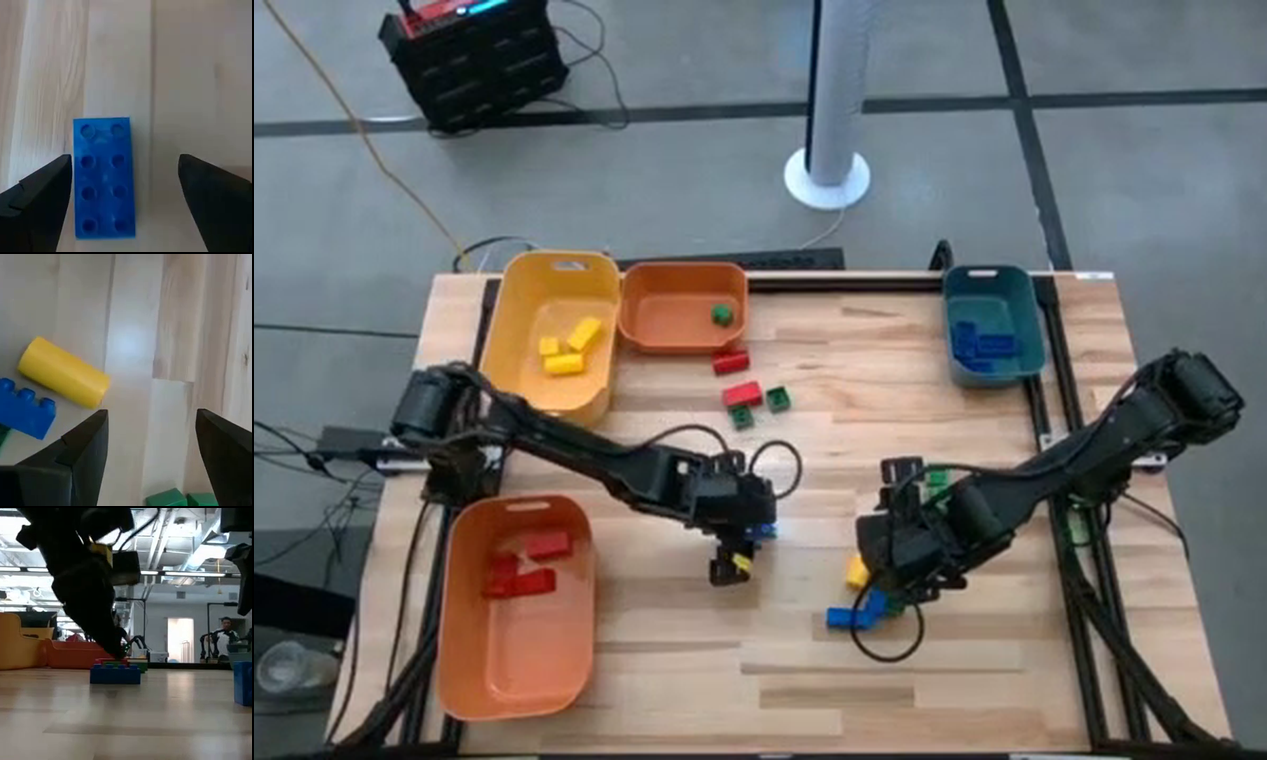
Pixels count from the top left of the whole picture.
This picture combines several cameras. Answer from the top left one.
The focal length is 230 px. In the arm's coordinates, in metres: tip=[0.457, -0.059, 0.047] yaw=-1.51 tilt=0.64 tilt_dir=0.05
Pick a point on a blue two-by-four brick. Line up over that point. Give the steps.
Blue two-by-four brick: at (103, 178)
Going straight down, the gripper lands at: (122, 170)
Offset right in the image ≈ -0.010 m
Offset up in the image ≈ -0.005 m
Image right, in the arm's axes = (cos(yaw), sin(yaw)) = (cos(-1.51), sin(-1.51)) = (0.061, -0.998)
Image up, in the arm's axes = (-sin(yaw), cos(yaw)) = (0.998, 0.061)
Move = offset right × image right + offset up × image up = -0.010 × (0.061, -0.998) + (-0.005) × (0.998, 0.061) = (-0.006, 0.010) m
New position = tip + move = (0.457, -0.059) + (-0.006, 0.010) = (0.451, -0.049) m
Length of the move = √((-0.006)² + 0.010²) = 0.012 m
Lined up to begin with (within 0.02 m)? 0.012 < 0.02, so yes
